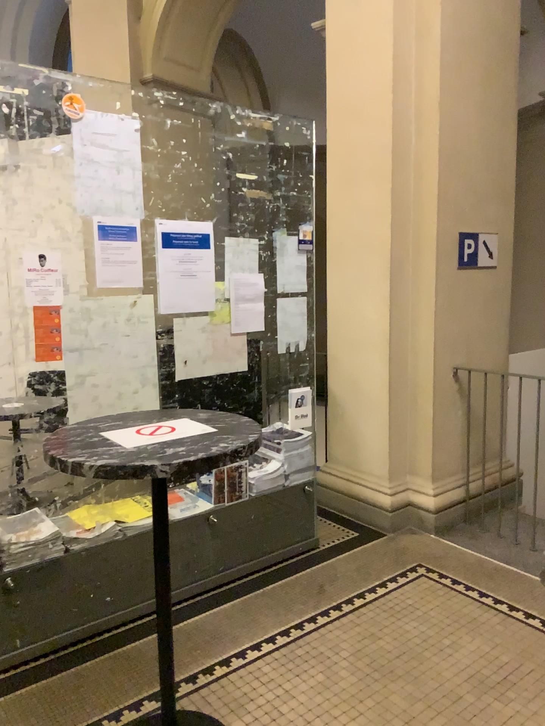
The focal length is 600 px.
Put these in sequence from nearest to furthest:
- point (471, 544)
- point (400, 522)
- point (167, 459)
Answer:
1. point (167, 459)
2. point (471, 544)
3. point (400, 522)

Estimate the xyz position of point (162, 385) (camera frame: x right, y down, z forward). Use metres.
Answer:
(-0.51, 0.14, 2.83)

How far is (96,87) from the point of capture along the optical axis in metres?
2.48

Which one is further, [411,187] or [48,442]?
[411,187]

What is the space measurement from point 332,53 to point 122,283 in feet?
6.93

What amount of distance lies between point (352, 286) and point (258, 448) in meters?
1.22

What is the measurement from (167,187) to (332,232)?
58.4 inches

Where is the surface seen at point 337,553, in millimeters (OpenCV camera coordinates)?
(378, 1127, 3424)

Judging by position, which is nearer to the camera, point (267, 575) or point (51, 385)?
point (51, 385)

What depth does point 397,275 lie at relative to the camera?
3.72 m

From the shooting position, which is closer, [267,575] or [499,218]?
[267,575]

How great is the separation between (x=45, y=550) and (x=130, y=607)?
54cm

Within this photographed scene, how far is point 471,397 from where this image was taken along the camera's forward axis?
384 centimetres

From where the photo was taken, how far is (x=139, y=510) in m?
2.81

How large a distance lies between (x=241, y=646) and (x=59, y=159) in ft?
7.06

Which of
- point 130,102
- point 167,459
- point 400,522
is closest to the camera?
point 167,459

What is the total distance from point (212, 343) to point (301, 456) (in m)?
0.93

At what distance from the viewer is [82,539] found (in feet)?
8.63

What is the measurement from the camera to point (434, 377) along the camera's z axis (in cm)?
372

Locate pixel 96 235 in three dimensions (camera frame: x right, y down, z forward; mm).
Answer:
(-735, -504, 2531)

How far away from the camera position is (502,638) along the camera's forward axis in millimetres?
2600

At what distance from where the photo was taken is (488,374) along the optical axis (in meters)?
3.94

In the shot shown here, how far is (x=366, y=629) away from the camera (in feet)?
8.79
